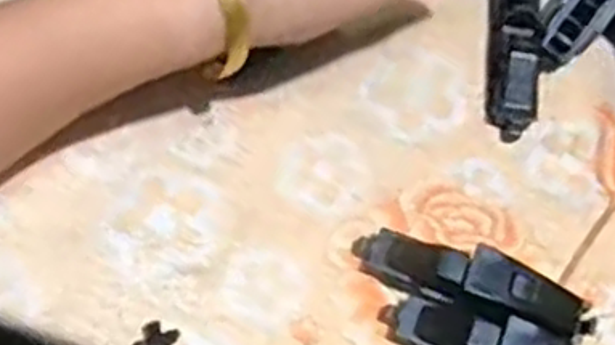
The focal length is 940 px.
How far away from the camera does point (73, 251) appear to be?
336 mm

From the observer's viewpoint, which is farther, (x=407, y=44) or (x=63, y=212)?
(x=407, y=44)

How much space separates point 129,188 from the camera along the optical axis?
34.7 centimetres

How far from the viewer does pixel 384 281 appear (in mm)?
341

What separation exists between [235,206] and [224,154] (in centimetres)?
2.1

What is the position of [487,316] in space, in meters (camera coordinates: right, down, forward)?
(0.060, 0.048, 0.322)

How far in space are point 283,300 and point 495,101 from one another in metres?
0.114

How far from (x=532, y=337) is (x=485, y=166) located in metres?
0.073

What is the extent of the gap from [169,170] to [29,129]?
0.060 m

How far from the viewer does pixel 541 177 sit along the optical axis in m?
0.363

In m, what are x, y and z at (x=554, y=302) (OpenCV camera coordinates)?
(0.084, 0.044, 0.328)

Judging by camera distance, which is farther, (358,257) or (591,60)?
(591,60)

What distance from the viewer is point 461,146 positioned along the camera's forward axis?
0.367 meters

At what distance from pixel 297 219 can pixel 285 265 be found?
1.9cm

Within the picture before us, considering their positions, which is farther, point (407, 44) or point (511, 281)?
point (407, 44)

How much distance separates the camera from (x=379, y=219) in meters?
0.353

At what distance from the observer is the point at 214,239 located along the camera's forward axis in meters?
0.342

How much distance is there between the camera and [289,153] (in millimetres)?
360

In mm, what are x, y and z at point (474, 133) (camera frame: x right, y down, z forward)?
(65, -15, 370)

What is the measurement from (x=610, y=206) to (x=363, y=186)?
91 millimetres

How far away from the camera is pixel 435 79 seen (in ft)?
1.244
